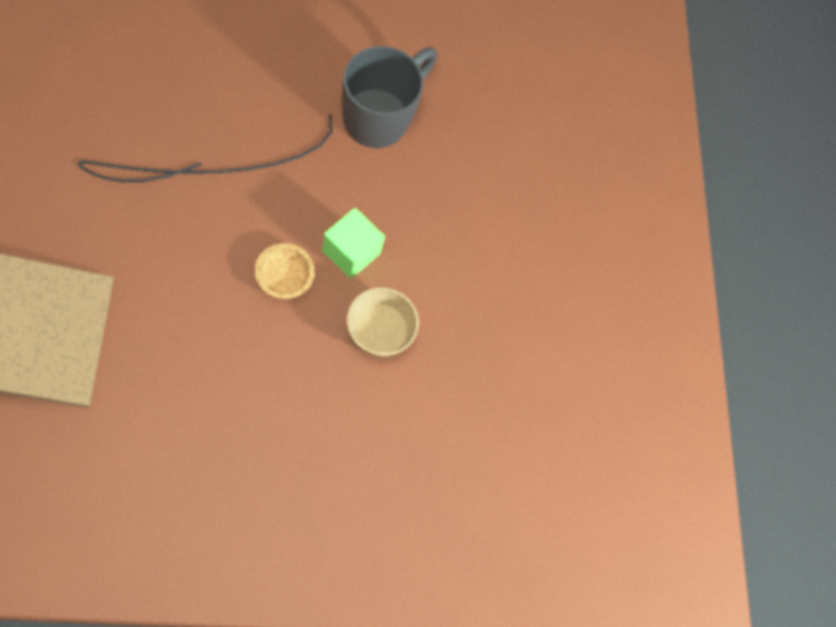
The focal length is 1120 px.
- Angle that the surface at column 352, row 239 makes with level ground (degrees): 0°
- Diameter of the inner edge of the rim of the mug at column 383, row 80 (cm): 6.8 centimetres
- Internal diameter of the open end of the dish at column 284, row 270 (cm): 4.4 centimetres
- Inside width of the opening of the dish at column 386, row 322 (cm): 5.8 centimetres
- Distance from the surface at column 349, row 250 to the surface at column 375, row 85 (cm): 18.7 centimetres
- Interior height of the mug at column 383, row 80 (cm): 6.4 centimetres
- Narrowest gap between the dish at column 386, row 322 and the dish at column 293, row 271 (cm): 4.4 centimetres
